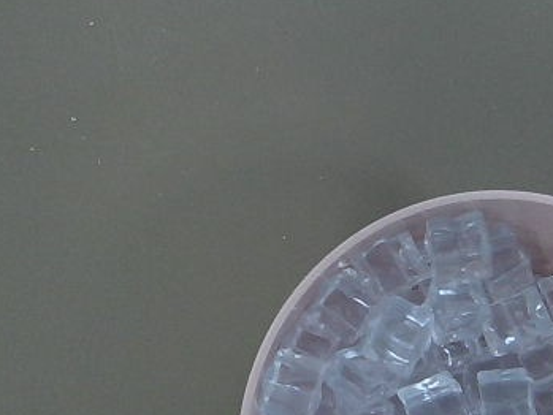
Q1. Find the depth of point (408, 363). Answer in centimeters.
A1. About 30.1 cm.

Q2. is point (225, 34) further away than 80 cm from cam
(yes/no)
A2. No.

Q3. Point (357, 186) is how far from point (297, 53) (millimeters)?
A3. About 75 mm.

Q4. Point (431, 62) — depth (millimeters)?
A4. About 380 mm.

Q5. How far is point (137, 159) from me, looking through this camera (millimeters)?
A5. About 371 mm.

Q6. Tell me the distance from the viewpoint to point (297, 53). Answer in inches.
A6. About 14.9 in.

